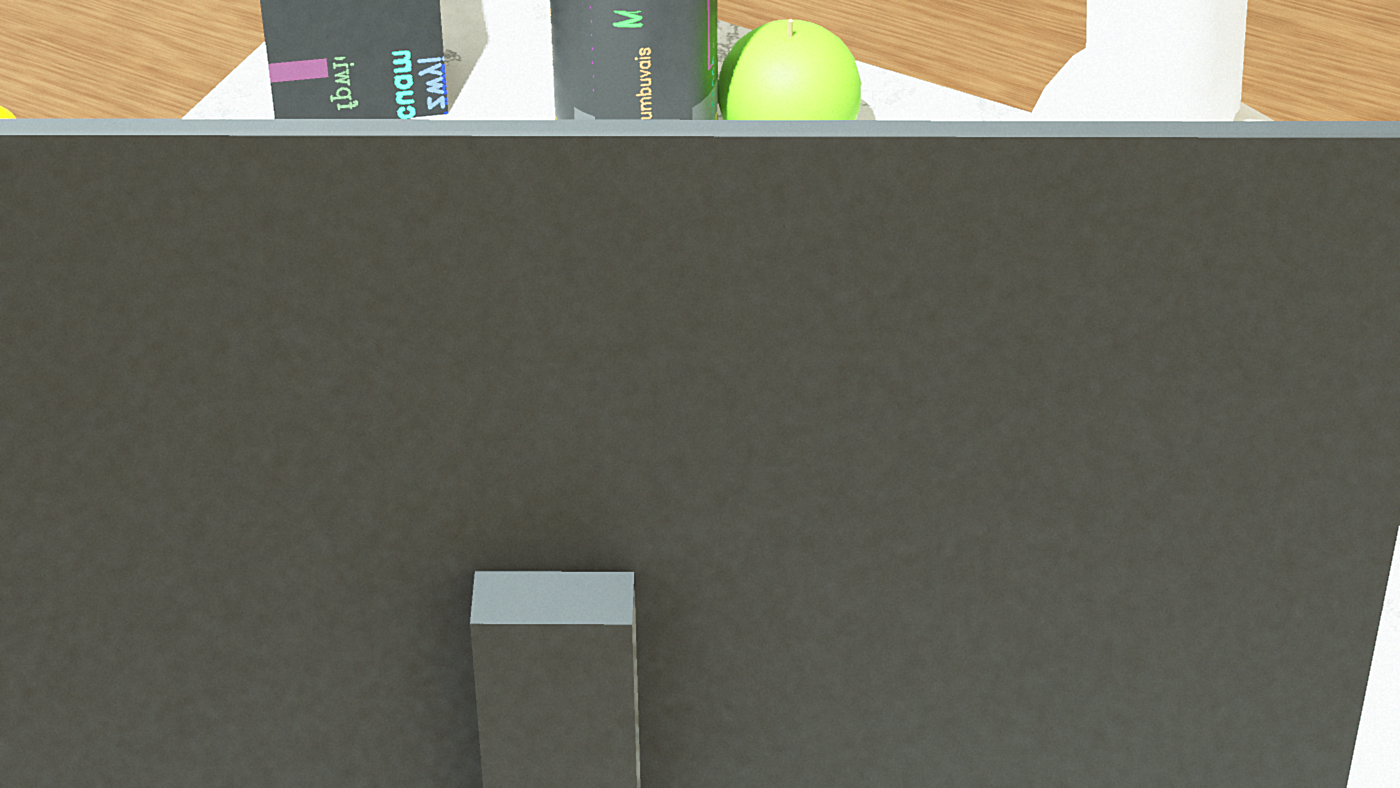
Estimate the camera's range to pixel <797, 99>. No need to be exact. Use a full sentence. The distance between the lens and pixel <797, 99> is 165cm.
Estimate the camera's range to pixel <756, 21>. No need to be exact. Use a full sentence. The distance between the lens and pixel <756, 21> is 318cm.
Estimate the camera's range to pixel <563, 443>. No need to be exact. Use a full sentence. The distance between the lens and pixel <563, 443> is 104cm.
